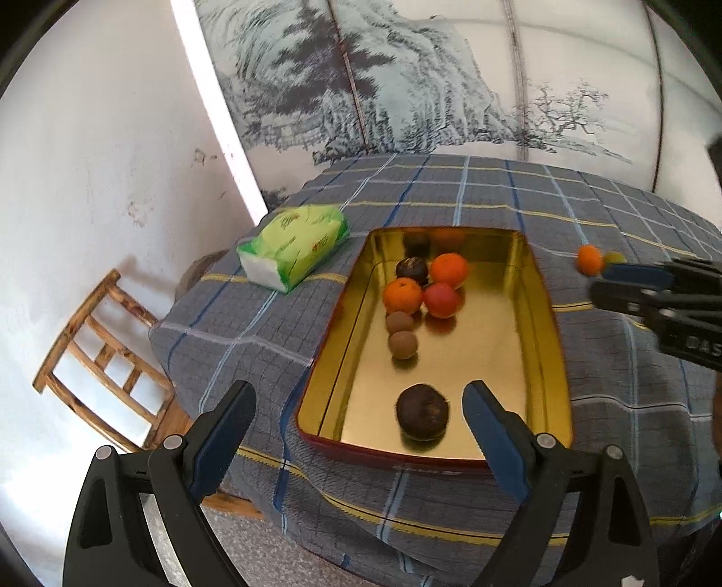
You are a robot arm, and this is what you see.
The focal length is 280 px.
How far is the point at <534, 176> from me, looking through this camera, in inches?
The range from the camera to the point at <534, 176> is 18.8 in.
How far does the point at <534, 176> sit from the point at <324, 301>, in inches?
The straight-line distance between the point at <324, 301> and the point at <534, 176> is 21.5 in.
depth check: the point at <426, 366> beyond the point at <284, 170>? True or false?
false
In this image, which is closer: the point at <137, 415> or the point at <378, 506>?
Looking at the point at <137, 415> and the point at <378, 506>, the camera sits closer to the point at <378, 506>.
Depth estimate for the point at <324, 301>, please. [inches]
The z-distance from the camera to the point at <324, 301> is 11.9 in.
Estimate depth: the point at <302, 486>. [inches]
In camera coordinates, the point at <302, 486> has a depth of 7.0 in.
